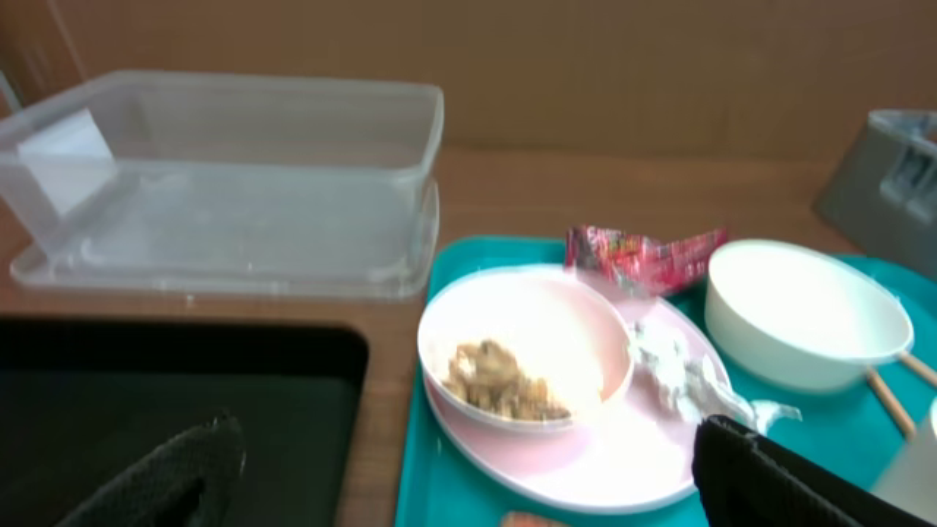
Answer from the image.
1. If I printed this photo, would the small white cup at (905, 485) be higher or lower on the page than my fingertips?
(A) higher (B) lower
(B) lower
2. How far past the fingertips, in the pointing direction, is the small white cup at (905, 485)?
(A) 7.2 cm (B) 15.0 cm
(A) 7.2 cm
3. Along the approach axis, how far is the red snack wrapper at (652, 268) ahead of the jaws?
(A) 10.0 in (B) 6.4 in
(A) 10.0 in
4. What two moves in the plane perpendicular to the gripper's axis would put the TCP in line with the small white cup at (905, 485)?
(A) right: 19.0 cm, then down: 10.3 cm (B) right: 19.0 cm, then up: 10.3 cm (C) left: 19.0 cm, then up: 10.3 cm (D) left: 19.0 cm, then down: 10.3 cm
(A) right: 19.0 cm, then down: 10.3 cm
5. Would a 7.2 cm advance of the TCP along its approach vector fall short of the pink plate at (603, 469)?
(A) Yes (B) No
(A) Yes
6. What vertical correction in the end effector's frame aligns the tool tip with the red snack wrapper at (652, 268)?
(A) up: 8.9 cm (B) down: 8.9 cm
(B) down: 8.9 cm
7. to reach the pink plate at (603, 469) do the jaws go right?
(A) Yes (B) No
(A) Yes
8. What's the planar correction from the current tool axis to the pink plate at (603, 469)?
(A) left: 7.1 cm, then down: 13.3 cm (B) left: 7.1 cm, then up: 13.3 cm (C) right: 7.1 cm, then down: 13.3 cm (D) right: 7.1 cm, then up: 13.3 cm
(C) right: 7.1 cm, then down: 13.3 cm
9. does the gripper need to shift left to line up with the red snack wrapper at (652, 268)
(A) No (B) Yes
(A) No
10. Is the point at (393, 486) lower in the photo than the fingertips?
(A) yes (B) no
(A) yes
